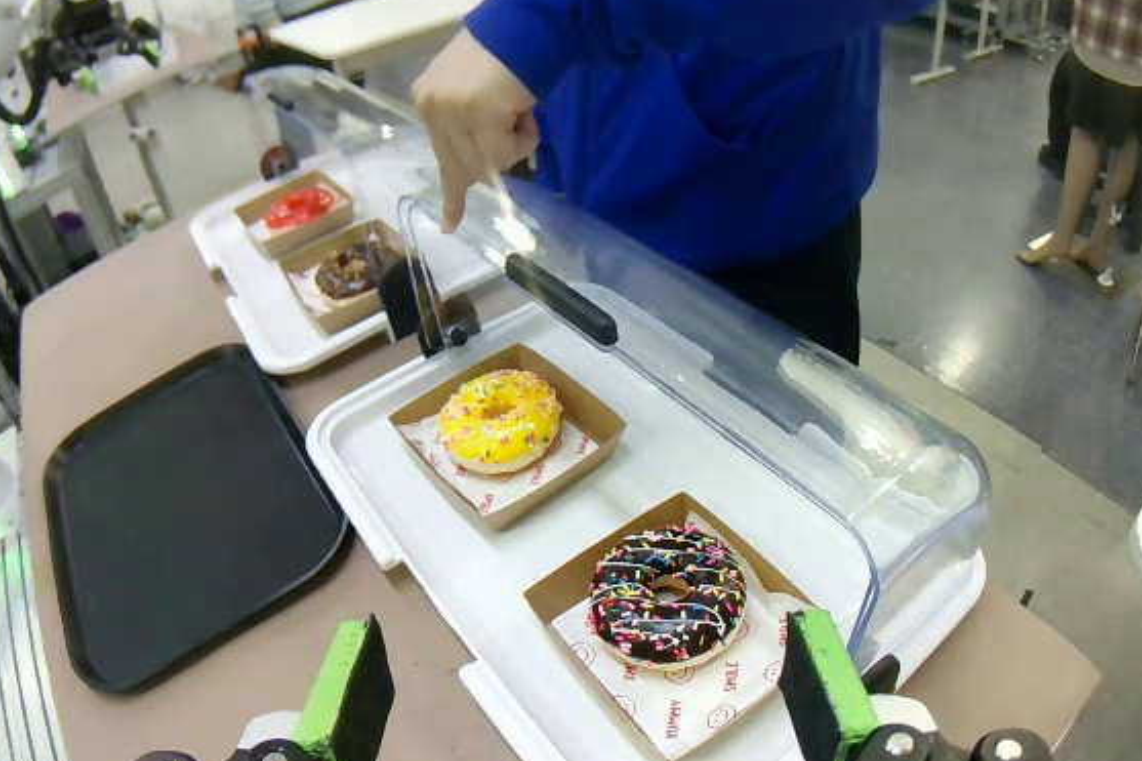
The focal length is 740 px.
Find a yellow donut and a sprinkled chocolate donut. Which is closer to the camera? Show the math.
Yellow donut: at (501, 417), depth: about 54.8 cm
Sprinkled chocolate donut: at (683, 628), depth: about 40.6 cm
Depths: 40.6 < 54.8
Closer to the camera: sprinkled chocolate donut
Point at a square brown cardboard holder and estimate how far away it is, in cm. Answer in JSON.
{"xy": [587, 413], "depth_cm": 56.6}
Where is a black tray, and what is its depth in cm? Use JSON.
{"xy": [191, 509], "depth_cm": 54.1}
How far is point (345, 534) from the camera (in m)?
0.520
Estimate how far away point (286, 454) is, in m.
0.585
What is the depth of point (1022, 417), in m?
1.702
